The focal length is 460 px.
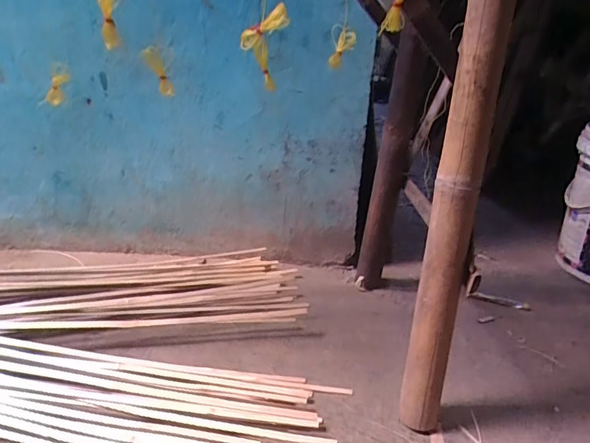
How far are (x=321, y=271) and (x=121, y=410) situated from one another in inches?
23.65

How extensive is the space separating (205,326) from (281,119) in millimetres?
459

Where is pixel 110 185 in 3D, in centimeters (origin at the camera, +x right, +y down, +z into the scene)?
(-43.9, -8.5, 110.2)

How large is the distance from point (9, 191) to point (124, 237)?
28.8 cm

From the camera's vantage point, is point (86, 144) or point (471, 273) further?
point (86, 144)

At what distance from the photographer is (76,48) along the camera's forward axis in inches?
37.22

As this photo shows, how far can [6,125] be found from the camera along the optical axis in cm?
103.6

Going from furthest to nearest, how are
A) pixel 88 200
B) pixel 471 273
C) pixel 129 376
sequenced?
pixel 88 200 > pixel 129 376 > pixel 471 273

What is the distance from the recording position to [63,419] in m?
0.684

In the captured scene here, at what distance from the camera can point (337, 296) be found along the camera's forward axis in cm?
107.3

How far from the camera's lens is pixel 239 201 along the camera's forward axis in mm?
1109

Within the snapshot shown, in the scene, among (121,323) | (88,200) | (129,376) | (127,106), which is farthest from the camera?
(88,200)

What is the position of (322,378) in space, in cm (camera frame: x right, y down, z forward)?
(5.0, 28.3, 83.4)

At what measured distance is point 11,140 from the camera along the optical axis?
105.4cm

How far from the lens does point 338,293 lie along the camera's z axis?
1085 mm

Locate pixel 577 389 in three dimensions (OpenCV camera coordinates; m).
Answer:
(0.517, 0.308, 0.846)

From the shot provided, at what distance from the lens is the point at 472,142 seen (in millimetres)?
586

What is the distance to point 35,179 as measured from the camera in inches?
43.22

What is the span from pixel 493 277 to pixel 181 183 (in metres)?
0.808

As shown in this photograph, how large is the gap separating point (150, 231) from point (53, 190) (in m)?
0.245

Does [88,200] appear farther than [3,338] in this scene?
Yes

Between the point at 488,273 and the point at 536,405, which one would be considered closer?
the point at 536,405

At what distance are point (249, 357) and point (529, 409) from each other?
1.637 ft
